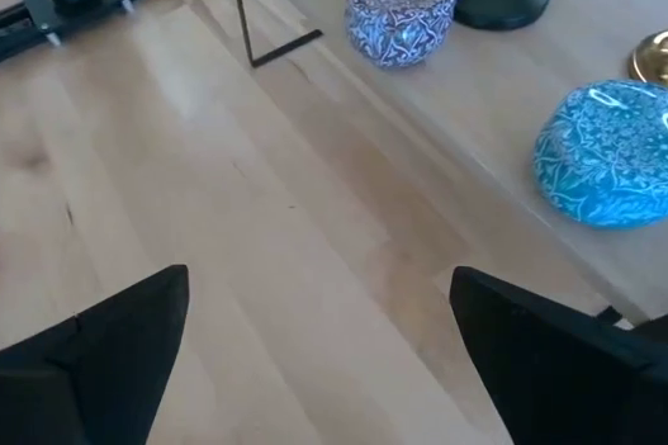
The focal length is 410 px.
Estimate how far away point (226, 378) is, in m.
0.318
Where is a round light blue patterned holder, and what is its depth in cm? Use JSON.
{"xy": [612, 161], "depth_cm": 16.1}
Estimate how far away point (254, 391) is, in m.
0.311
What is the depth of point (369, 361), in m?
0.313
